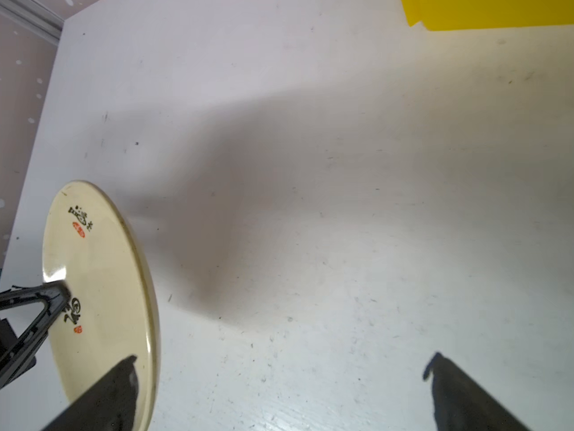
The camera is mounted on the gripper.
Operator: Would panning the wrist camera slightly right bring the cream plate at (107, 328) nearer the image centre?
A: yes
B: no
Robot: B
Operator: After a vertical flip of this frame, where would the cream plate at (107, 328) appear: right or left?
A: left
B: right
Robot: A
